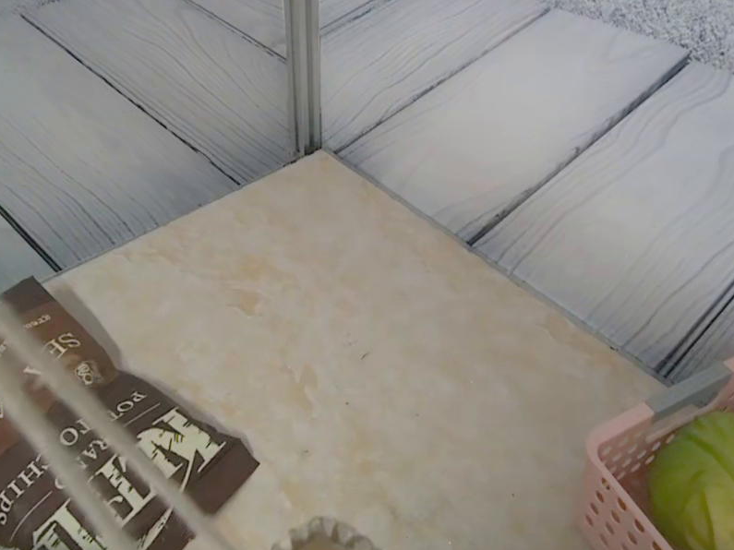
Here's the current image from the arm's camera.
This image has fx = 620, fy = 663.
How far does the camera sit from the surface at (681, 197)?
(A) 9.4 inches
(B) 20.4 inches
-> (B)
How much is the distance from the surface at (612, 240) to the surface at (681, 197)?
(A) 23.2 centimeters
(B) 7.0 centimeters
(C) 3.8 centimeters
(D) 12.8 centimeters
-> (B)
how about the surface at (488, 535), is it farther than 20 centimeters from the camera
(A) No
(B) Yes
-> (B)
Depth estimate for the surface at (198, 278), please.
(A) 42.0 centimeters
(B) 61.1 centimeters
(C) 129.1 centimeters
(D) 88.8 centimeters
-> (B)
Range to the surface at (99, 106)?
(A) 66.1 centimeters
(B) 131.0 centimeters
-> (A)
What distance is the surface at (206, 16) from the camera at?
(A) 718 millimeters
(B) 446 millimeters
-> (A)
